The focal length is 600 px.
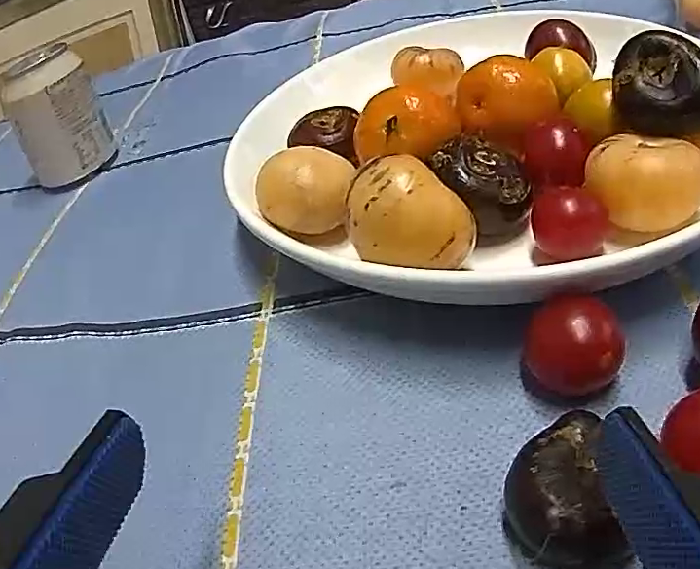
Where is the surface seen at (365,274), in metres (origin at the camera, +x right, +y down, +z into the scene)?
(0.005, -0.003, 0.185)

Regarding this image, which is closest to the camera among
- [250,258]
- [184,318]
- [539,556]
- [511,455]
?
[539,556]

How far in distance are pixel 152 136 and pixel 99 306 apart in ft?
0.617

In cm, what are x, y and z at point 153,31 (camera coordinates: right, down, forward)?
(-43.1, -54.0, 116.5)

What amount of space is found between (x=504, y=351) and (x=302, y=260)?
0.244 feet

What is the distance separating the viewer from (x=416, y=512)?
0.159 metres

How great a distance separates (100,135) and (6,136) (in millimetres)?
203

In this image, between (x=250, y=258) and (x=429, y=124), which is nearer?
(x=429, y=124)

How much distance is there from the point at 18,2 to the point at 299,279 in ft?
4.434

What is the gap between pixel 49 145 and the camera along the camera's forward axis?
0.360 meters

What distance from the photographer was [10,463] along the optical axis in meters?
0.203

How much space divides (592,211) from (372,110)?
103 millimetres

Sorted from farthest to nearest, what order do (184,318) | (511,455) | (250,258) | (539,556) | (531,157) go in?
(250,258), (184,318), (531,157), (511,455), (539,556)

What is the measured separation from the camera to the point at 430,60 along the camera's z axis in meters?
0.307

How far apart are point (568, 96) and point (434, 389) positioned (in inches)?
6.04

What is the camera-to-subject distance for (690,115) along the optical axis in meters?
0.190

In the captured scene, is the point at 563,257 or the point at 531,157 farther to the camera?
the point at 531,157

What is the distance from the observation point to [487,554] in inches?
5.70

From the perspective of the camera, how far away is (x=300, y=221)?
0.762ft

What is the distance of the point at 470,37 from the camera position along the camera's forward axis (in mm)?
349

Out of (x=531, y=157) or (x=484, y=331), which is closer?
(x=484, y=331)

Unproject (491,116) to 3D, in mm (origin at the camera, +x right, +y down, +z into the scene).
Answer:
(59, -70, 240)

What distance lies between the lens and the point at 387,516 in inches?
6.34
